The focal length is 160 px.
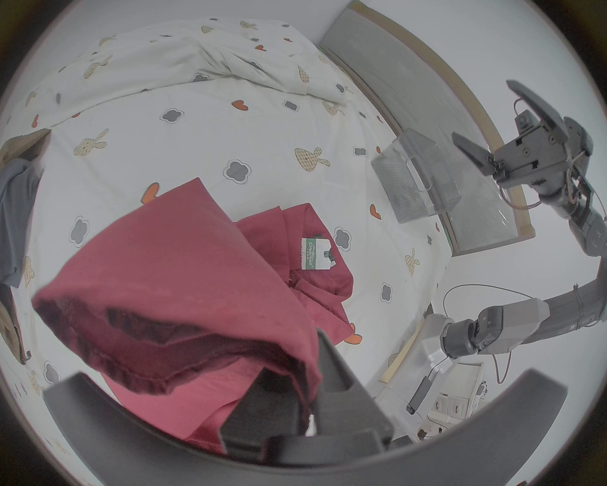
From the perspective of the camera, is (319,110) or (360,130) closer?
(319,110)

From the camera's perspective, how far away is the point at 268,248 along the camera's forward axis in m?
0.217

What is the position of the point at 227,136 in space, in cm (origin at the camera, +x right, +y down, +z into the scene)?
(-14.1, -19.9, 25.5)

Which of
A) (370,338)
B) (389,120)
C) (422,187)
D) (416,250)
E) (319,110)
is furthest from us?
(389,120)

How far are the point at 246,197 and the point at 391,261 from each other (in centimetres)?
35.2

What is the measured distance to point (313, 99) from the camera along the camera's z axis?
0.396 m

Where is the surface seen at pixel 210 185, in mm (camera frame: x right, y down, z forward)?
(-145, -92, 227)

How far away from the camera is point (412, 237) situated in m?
0.454

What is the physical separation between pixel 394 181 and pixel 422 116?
1.587ft

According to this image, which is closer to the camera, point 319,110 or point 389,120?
point 319,110

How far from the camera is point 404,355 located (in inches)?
13.37

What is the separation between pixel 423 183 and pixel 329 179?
24.0 cm

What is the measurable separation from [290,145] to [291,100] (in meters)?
0.182

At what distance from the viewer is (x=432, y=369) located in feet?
0.829

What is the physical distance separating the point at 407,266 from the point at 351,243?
21.7 centimetres

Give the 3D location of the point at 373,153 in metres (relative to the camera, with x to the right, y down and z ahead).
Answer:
(0.221, -0.287, 0.455)

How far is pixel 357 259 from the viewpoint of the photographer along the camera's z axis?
1.065ft

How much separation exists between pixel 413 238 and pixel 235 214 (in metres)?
0.494

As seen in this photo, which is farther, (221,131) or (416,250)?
(416,250)

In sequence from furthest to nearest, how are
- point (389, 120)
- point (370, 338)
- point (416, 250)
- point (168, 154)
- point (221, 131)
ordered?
1. point (389, 120)
2. point (416, 250)
3. point (370, 338)
4. point (221, 131)
5. point (168, 154)

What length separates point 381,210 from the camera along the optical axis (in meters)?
0.402

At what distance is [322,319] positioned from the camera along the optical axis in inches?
8.38

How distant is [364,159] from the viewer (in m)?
0.421
